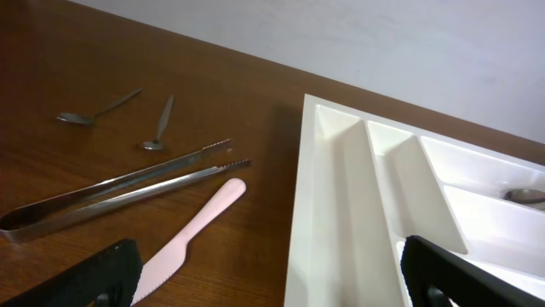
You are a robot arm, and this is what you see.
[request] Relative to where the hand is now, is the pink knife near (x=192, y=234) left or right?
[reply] left
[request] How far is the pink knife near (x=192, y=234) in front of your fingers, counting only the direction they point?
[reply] ~12.1cm
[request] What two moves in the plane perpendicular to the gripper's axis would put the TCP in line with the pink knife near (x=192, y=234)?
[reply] 7.3cm left, 10.3cm down
